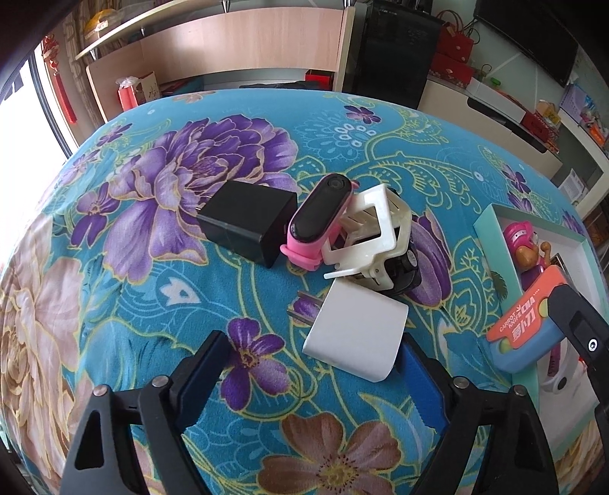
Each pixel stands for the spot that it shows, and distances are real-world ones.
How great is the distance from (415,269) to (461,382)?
0.215 feet

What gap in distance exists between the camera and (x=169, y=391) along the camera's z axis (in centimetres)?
6.3

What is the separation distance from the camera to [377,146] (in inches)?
8.03

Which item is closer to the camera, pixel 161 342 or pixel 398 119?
pixel 161 342

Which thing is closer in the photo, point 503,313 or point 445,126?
point 503,313

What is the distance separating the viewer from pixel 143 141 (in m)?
0.20

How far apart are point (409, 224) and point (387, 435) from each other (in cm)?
11.6

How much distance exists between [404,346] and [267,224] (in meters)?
0.09

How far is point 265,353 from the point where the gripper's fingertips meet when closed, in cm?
2.9

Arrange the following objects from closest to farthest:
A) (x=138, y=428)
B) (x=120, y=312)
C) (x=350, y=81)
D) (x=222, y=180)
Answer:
(x=138, y=428)
(x=120, y=312)
(x=222, y=180)
(x=350, y=81)

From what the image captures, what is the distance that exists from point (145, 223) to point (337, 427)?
0.19 meters

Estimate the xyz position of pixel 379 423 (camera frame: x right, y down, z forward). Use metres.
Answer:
(0.037, 0.083, 0.101)

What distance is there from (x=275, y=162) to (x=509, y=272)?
8.20 inches

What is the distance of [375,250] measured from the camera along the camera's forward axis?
4.34 inches

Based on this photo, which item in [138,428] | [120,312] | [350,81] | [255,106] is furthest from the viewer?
[350,81]

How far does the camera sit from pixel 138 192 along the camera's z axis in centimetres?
16.2

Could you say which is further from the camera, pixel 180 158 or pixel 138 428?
pixel 180 158

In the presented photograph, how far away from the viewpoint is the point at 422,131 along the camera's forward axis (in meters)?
0.23

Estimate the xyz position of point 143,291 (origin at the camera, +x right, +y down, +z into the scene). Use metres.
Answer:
(-0.107, 0.015, 0.123)

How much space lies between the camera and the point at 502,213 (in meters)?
0.15

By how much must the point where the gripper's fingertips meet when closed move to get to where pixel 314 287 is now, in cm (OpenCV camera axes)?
(0.3, -2.4, 0.6)

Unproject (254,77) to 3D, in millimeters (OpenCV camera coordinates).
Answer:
(-348, -1210, 1083)

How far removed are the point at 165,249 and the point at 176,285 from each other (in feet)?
0.10

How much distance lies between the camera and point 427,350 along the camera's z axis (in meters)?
0.12

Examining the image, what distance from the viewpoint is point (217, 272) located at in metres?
0.14

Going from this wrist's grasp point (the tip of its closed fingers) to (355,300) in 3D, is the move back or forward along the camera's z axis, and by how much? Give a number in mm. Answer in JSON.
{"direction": "back", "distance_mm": 21}

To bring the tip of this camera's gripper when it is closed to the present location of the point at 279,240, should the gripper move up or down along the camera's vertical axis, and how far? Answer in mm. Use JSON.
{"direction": "up", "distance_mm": 51}
